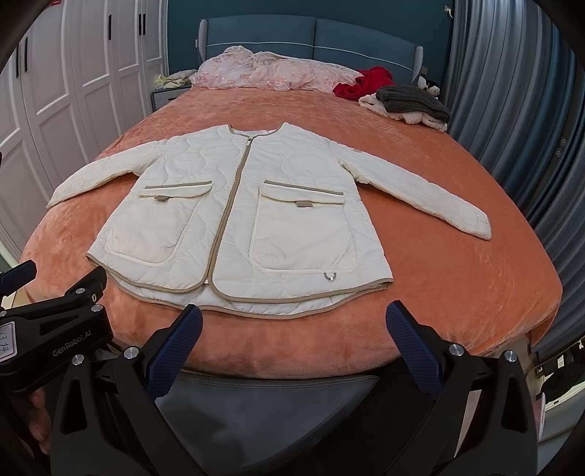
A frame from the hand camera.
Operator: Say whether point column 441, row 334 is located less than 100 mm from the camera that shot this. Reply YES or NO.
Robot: NO.
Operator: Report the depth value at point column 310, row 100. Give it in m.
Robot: 1.032 m.
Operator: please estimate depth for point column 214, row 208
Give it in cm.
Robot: 37.8 cm.
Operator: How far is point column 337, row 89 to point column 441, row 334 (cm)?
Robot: 143.0 cm.
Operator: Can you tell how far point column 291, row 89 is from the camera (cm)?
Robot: 119.4 cm.
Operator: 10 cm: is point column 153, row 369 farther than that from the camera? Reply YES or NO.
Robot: NO.
